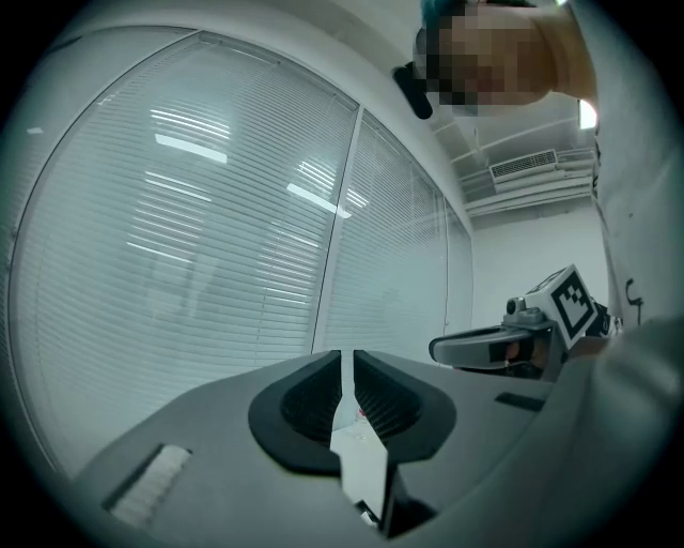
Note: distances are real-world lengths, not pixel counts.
> How long would a straight line from the spot at (457, 320) to the spot at (471, 239) be?
139.1 centimetres
> Report the point-to-point distance between the spot at (375, 134) and the spot at (464, 209).
179.6 centimetres
> How far away does the spot at (223, 140) sit from the point where this was shot?
33.8 centimetres
